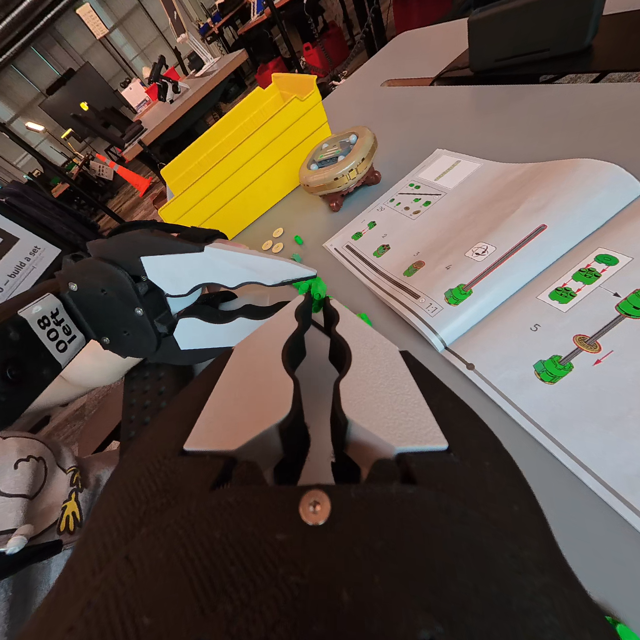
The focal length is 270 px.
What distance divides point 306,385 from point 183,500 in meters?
0.18

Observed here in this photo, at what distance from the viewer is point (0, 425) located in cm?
12.0

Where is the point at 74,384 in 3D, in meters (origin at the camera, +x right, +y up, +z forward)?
(-0.292, -0.077, 0.319)

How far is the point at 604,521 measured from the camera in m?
0.12

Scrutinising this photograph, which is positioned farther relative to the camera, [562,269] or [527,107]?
[527,107]

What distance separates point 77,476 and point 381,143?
1.800 ft

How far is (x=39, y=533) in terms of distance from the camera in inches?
8.92

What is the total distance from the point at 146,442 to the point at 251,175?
1.359ft

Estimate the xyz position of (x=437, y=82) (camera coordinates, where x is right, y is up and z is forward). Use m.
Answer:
(0.182, 0.368, 0.416)

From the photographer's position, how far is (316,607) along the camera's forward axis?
3.9cm

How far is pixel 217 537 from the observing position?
1.82 inches

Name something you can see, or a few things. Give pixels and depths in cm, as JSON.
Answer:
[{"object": "grey table", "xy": [450, 121], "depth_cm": 33.6}, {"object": "open instruction booklet", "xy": [485, 259], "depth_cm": 19.9}, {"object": "tan pot model", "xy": [339, 166], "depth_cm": 29.9}, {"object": "yellow bin", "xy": [249, 162], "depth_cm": 38.3}]

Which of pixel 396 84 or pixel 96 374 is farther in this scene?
pixel 396 84

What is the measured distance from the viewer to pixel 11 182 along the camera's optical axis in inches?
93.32

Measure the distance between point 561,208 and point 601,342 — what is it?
99mm

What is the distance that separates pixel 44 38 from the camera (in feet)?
15.46

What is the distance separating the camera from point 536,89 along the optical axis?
0.958ft

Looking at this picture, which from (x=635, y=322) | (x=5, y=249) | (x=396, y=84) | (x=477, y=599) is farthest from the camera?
(x=5, y=249)
